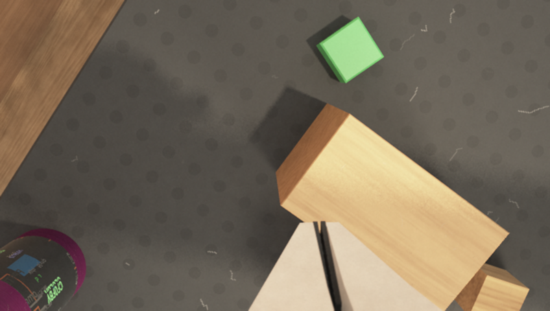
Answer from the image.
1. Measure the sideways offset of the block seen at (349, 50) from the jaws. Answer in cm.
3.4 cm to the right
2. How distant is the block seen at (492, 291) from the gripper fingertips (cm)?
22.8 cm
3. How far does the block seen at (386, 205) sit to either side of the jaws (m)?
0.045 m to the right
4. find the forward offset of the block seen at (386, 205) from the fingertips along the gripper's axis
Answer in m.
0.108 m
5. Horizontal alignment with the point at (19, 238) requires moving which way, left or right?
left
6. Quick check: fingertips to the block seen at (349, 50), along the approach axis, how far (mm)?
181 mm
